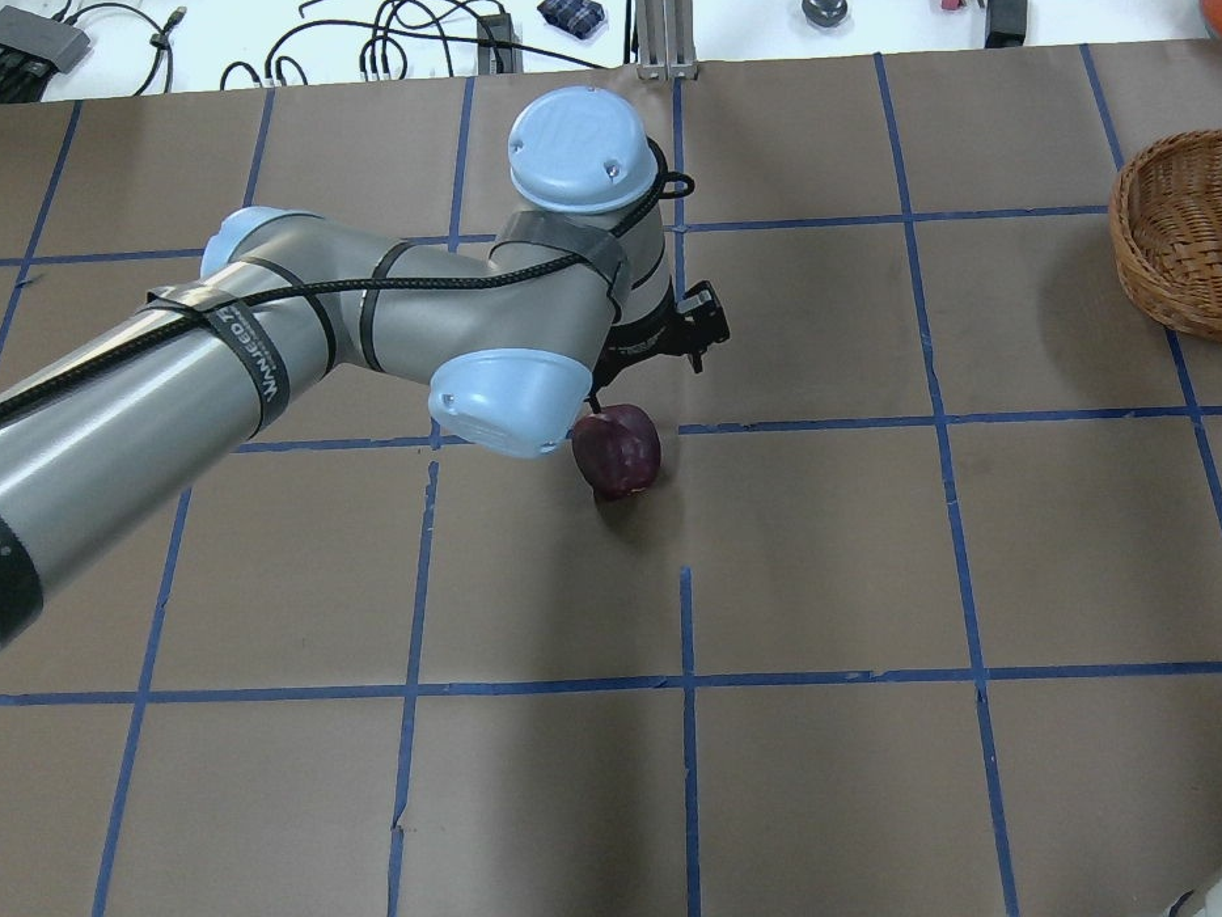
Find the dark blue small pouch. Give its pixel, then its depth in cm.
(573, 13), 120.8 cm
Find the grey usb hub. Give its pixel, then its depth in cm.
(58, 46), 122.9 cm
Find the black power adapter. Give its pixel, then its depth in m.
(1005, 20), 1.152 m
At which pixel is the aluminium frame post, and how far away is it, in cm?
(662, 3), 97.2 cm
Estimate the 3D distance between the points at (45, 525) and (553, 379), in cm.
22.4
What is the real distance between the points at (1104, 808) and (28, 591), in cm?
74.2
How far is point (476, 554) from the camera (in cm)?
84.2
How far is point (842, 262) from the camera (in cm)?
95.0
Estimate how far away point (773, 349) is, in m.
0.912
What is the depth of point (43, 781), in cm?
77.8
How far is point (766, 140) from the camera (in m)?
1.030
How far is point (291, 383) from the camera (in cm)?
45.3
